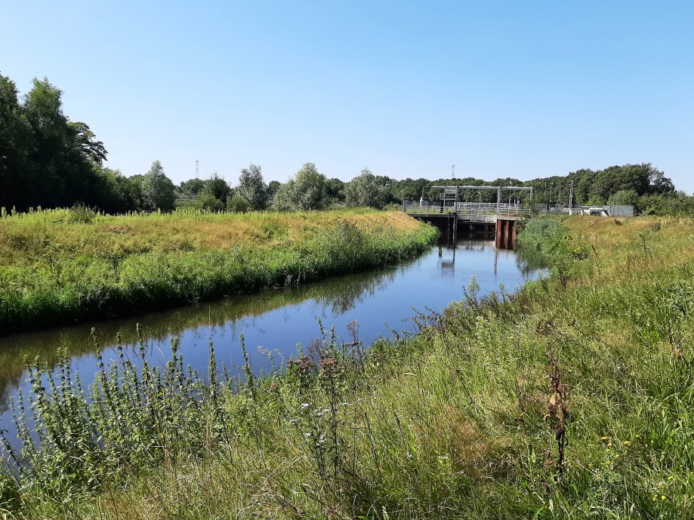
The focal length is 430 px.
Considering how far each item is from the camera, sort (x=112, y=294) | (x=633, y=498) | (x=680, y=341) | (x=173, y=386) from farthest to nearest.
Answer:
(x=112, y=294), (x=173, y=386), (x=680, y=341), (x=633, y=498)

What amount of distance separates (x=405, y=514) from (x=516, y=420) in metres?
1.10

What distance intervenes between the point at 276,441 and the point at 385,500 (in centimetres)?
122

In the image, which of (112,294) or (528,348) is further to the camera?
(112,294)

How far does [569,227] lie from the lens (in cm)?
3018

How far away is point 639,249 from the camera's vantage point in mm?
11719

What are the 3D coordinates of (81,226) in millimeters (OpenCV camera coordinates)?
(-10566, -1355, 17425)

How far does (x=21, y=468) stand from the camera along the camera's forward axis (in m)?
3.88

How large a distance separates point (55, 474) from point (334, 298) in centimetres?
1132

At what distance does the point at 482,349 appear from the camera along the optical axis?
4.82 meters

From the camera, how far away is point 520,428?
9.27ft

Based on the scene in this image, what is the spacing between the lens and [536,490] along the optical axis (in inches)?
85.7

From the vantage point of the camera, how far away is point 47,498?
305cm

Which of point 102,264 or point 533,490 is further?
point 102,264

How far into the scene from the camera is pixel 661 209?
24.4 meters

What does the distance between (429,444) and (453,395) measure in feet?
3.10

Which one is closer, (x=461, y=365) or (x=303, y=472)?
(x=303, y=472)

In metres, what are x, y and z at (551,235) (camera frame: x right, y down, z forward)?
(13.98, -1.65, 29.53)

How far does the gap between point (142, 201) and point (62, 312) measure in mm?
36637

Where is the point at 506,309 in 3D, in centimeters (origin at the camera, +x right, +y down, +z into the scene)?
(259, 80, 705)

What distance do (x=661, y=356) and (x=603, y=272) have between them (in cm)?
599

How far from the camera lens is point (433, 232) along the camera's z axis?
39133 millimetres

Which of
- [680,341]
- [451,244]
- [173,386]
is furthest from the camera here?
[451,244]
